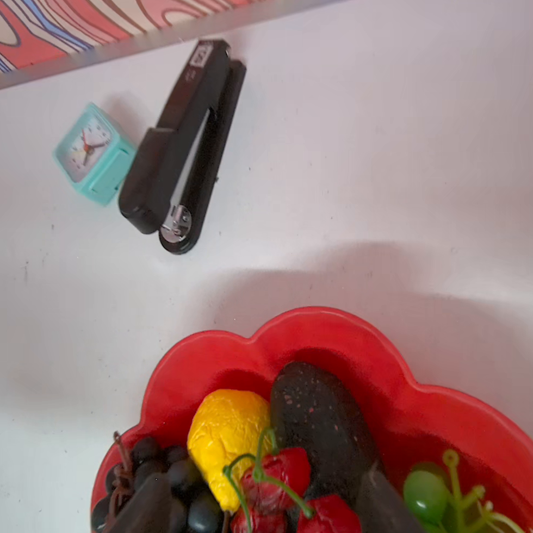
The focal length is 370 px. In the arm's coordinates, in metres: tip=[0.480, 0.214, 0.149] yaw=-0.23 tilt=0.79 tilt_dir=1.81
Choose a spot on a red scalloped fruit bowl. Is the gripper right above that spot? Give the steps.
Red scalloped fruit bowl: pixel (421, 419)
Spot straight below the gripper: (340, 437)
Offset right in the image: about 0.035 m
Offset up in the image: about 0.007 m
Image right, in the arm's axes = (cos(yaw), sin(yaw)) = (cos(-0.23), sin(-0.23)) = (0.974, -0.228)
Image up, in the arm's axes = (-sin(yaw), cos(yaw)) = (0.228, 0.974)
Move = offset right * image right + offset up * image up = 0.035 * (0.974, -0.228) + 0.007 * (0.228, 0.974) = (0.036, -0.001) m
Target = tip + move = (0.480, 0.214) + (0.036, -0.001) = (0.516, 0.213) m
Length of the move = sqrt(0.036^2 + (-0.001)^2) = 0.036 m
Lined up (within 0.02 m)? 0.036 >= 0.02, so no
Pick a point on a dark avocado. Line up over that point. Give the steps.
Dark avocado: pixel (316, 414)
Spot straight below the gripper: (340, 437)
Offset right in the image: about -0.011 m
Offset up in the image: about 0.010 m
Image right, in the arm's axes = (cos(yaw), sin(yaw)) = (cos(-0.23), sin(-0.23)) = (0.974, -0.228)
Image up, in the arm's axes = (-sin(yaw), cos(yaw)) = (0.228, 0.974)
Move = offset right * image right + offset up * image up = -0.011 * (0.974, -0.228) + 0.010 * (0.228, 0.974) = (-0.008, 0.012) m
Target = tip + move = (0.480, 0.214) + (-0.008, 0.012) = (0.472, 0.226) m
Length of the move = sqrt((-0.008)^2 + 0.012^2) = 0.014 m
Lined up already (within 0.02 m)? 0.014 < 0.02, so yes
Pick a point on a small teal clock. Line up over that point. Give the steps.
Small teal clock: pixel (95, 154)
Spot straight below the gripper: (340, 437)
Offset right in the image: about -0.203 m
Offset up in the image: about 0.199 m
Image right, in the arm's axes = (cos(yaw), sin(yaw)) = (cos(-0.23), sin(-0.23)) = (0.974, -0.228)
Image up, in the arm's axes = (-sin(yaw), cos(yaw)) = (0.228, 0.974)
Move = offset right * image right + offset up * image up = -0.203 * (0.974, -0.228) + 0.199 * (0.228, 0.974) = (-0.152, 0.240) m
Target = tip + move = (0.480, 0.214) + (-0.152, 0.240) = (0.328, 0.454) m
Length of the move = sqrt((-0.152)^2 + 0.240^2) = 0.284 m
Lined up already (within 0.02 m)? 0.284 >= 0.02, so no
